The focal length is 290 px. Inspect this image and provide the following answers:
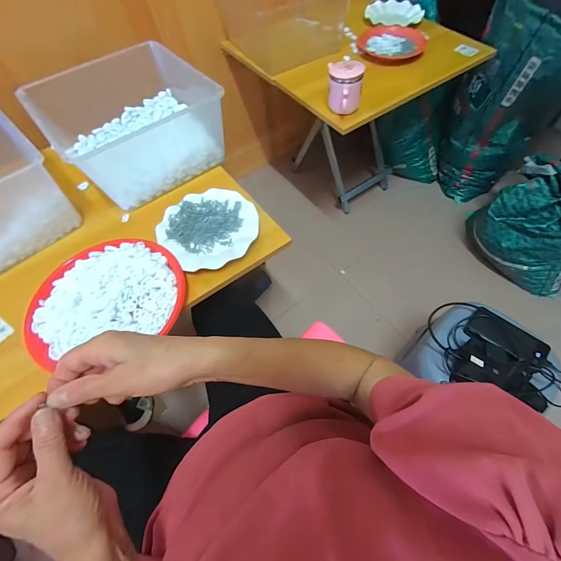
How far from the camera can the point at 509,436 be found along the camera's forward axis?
0.169 m

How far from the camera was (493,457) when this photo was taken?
0.142m

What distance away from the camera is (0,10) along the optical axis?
2.190ft

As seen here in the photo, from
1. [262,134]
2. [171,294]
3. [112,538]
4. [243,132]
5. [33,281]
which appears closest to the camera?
[112,538]

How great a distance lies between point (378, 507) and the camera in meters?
0.186

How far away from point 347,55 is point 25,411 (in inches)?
40.39

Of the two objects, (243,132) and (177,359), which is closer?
(177,359)

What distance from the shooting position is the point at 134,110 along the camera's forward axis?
0.708 metres

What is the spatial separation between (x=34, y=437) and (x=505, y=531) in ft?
1.049

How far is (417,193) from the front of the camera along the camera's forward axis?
48.24 inches

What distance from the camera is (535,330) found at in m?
0.979

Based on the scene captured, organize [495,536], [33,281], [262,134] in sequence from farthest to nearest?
[262,134], [33,281], [495,536]

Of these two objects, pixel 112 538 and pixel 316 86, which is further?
pixel 316 86

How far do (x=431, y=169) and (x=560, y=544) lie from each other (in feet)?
4.216

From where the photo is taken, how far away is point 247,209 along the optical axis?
563mm

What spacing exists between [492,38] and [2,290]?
133.9 cm

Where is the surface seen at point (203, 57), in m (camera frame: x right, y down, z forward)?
(-0.222, -0.658, 0.924)

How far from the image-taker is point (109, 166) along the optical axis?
1.830ft

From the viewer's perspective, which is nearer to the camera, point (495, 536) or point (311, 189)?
point (495, 536)

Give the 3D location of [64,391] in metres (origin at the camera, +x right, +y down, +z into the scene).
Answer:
(-0.174, 0.092, 0.247)

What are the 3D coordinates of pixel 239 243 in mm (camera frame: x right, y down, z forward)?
(-71, -65, 540)

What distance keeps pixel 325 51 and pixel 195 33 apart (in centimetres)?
38.6

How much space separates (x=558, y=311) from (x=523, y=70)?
735mm
